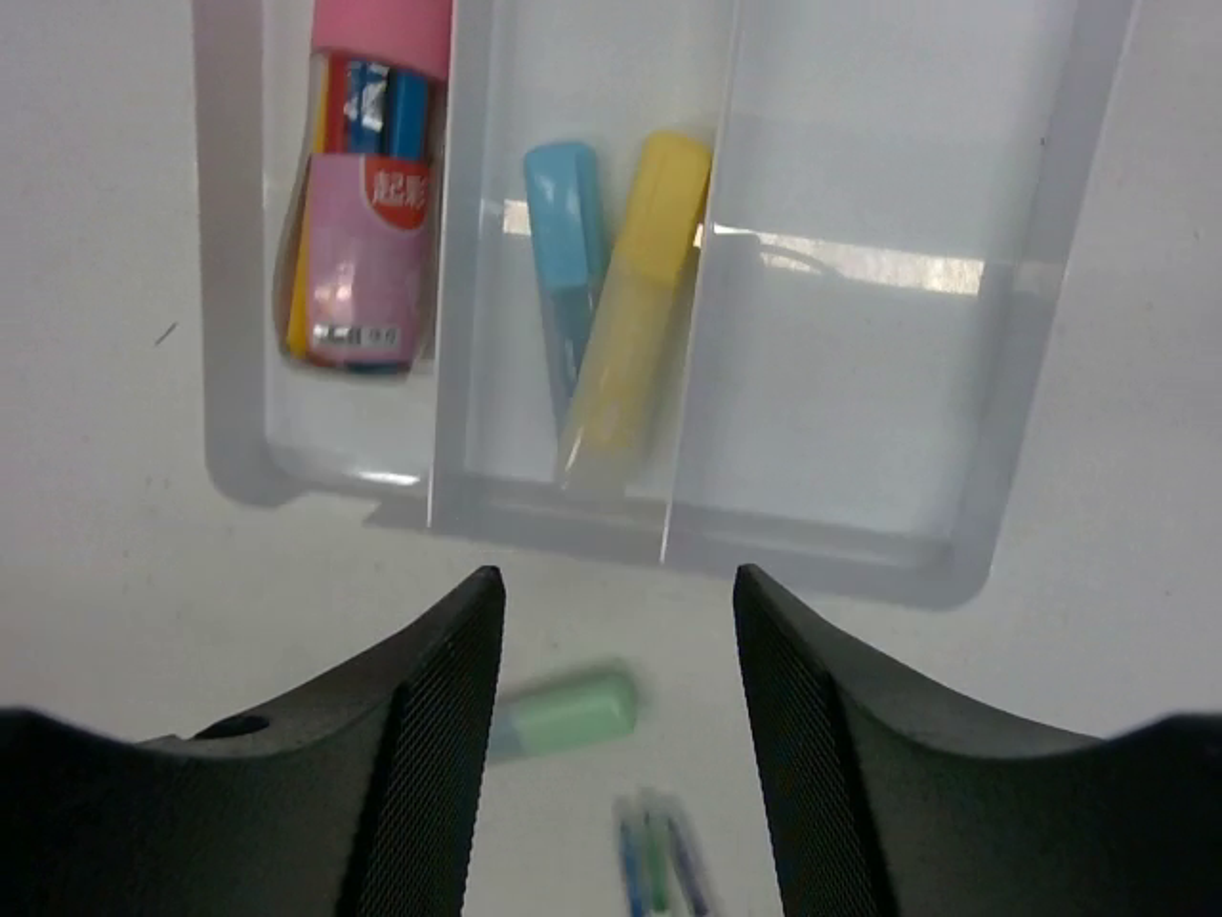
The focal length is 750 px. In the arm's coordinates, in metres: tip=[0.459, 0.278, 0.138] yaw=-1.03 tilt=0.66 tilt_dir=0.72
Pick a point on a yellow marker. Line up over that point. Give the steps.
Yellow marker: at (613, 400)
Spot straight below the gripper: (668, 444)
Gap right in the image ≈ -0.019 m
Gap up in the image ≈ 0.016 m
Image right, in the arm's axes = (cos(yaw), sin(yaw)) = (cos(-1.03), sin(-1.03)) = (0.515, -0.857)
Image up, in the arm's axes = (-sin(yaw), cos(yaw)) = (0.857, 0.515)
Move = gap right × image right + gap up × image up = -0.019 × (0.515, -0.857) + 0.016 × (0.857, 0.515) = (0.004, 0.025) m
Goal = tip + move = (0.459, 0.278) + (0.004, 0.025) = (0.463, 0.303) m
Length of the move = √(0.004² + 0.025²) = 0.025 m
Lined up before moving (within 0.02 m)? 0.025 ≥ 0.02, so no
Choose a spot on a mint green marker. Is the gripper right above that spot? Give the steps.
Mint green marker: at (579, 711)
Spot straight below the gripper: (668, 444)
Gap right in the image ≈ -0.032 m
Gap up in the image ≈ -0.104 m
Image right, in the arm's axes = (cos(yaw), sin(yaw)) = (cos(-1.03), sin(-1.03)) = (0.515, -0.857)
Image up, in the arm's axes = (-sin(yaw), cos(yaw)) = (0.857, 0.515)
Move = gap right × image right + gap up × image up = -0.032 × (0.515, -0.857) + (-0.104) × (0.857, 0.515) = (-0.106, -0.026) m
Goal = tip + move = (0.459, 0.278) + (-0.106, -0.026) = (0.353, 0.252) m
Length of the move = √((-0.106)² + (-0.026)²) = 0.109 m
Lined up (within 0.02 m)? 0.109 ≥ 0.02, so no
